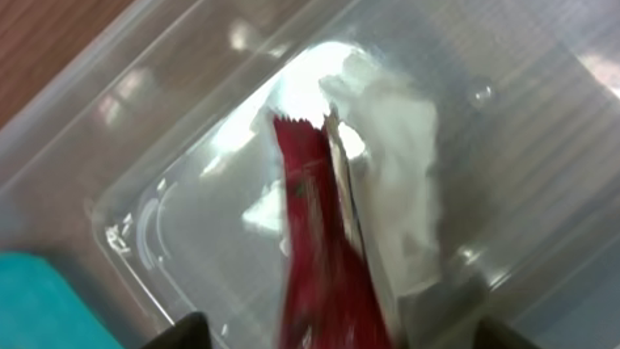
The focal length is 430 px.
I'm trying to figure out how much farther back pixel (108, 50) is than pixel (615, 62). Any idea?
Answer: The gap is 5.6 cm.
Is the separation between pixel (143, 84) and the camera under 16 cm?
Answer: no
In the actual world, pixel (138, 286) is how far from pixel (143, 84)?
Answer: approx 11.5 cm
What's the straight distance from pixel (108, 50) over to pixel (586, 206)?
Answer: I get 27.8 cm.
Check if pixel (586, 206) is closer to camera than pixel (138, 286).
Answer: yes
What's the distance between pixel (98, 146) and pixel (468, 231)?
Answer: It's about 21.4 cm.
